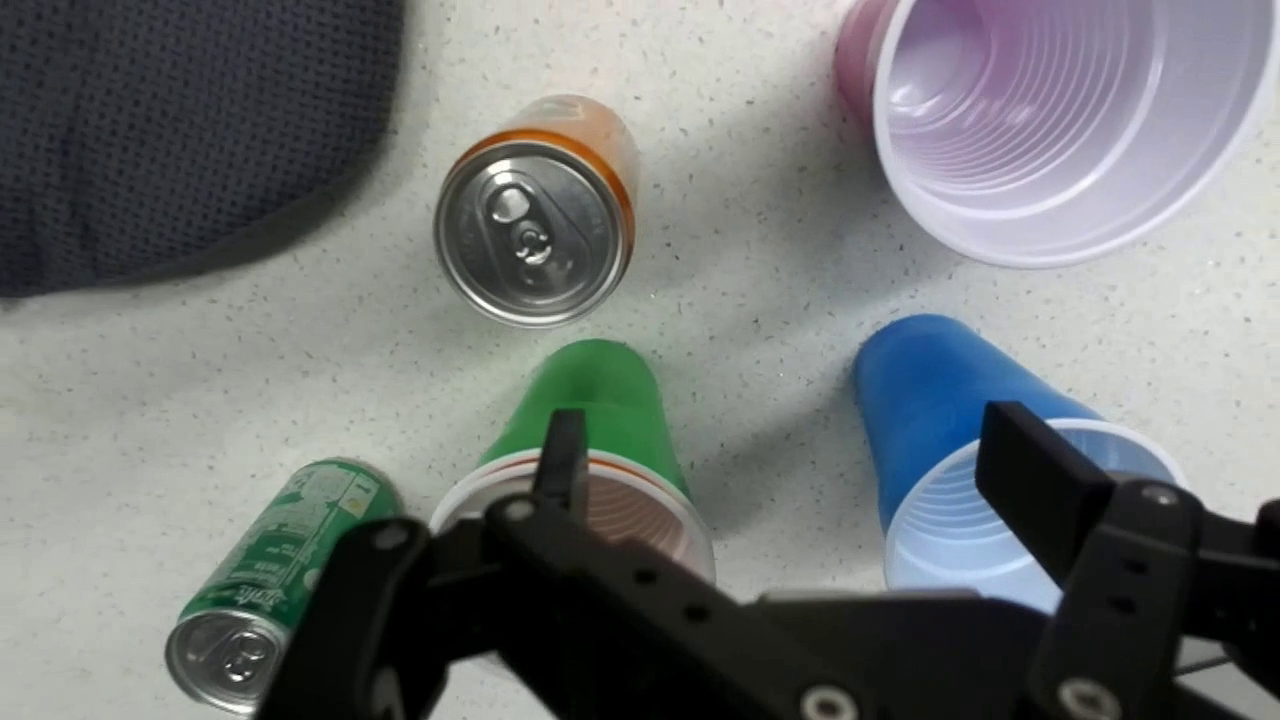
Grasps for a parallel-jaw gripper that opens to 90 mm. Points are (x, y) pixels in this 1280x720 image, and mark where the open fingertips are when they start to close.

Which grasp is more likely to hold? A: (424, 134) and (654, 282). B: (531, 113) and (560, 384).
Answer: A

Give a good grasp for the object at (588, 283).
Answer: [[431, 140], [654, 271]]

